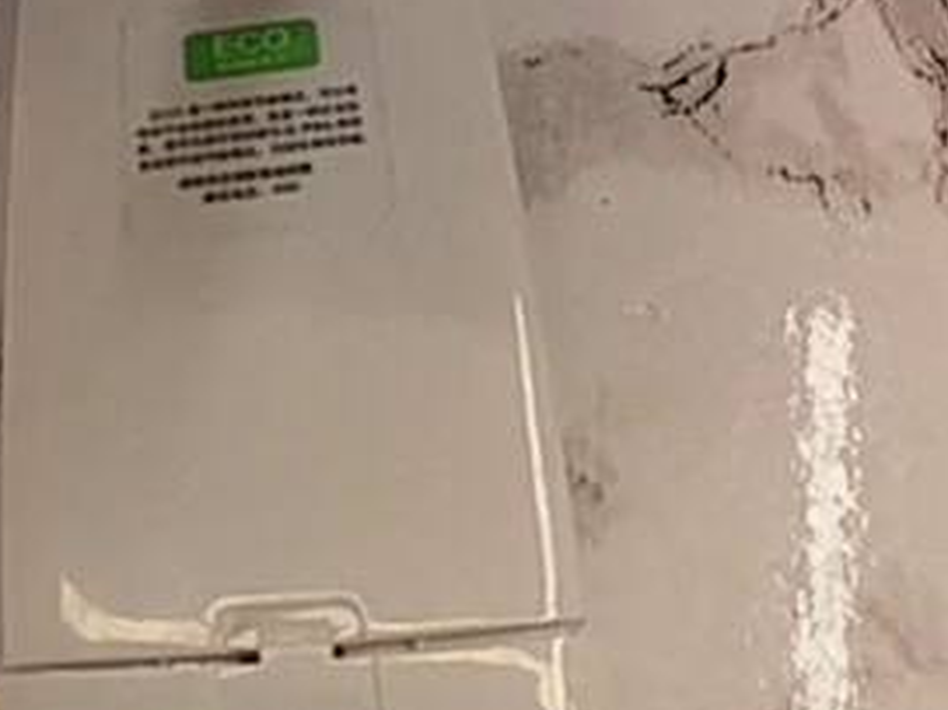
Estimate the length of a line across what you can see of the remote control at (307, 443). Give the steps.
Physical size ≈ 5.2 cm
Edge pixels: (1, 456), (547, 433)
Size in pixels = √((547 − 1)² + (456 − 433)²) = 546 px
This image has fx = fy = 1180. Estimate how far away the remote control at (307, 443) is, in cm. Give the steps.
Depth = focal length × physical size / size in pixels = 1180 × 5.2 / 546 = 11.2 cm
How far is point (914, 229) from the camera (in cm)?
13.9
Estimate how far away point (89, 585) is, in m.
0.105
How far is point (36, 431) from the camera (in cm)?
11.2
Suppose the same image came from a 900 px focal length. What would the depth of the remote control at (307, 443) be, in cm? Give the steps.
Depth = focal length × physical size / size in pixels = 900 × 5.2 / 546 = 8.6 cm
